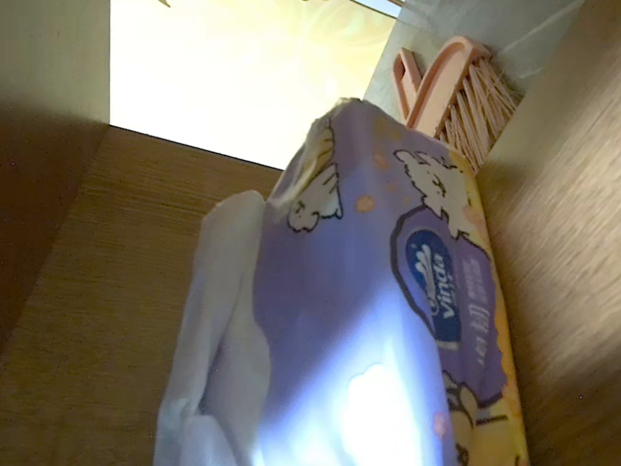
**Question:** How much distance separates the camera from the pink brush located at (460, 102)?
**Answer:** roughly 21.2 cm

**Question:** How far off is point (264, 126) from whoever took this picture?
**Answer:** roughly 54.8 cm

**Question:** between point (367, 358) and point (270, 119) which is further from camera
**Answer:** point (270, 119)

**Question:** Is point (134, 180) located more distant from the camera compared to the lavender pack located at (344, 335)? (yes/no)
**Answer:** yes

**Question:** Which of the two, point (394, 448) or point (165, 332), is further from the camera?
**Answer:** point (165, 332)

**Question:** What distance separates the pink brush located at (460, 102) from point (264, 126)?
**Answer:** roughly 35.6 cm

**Question:** Depth of point (457, 211) from the viewer?
**Answer:** roughly 12.9 cm

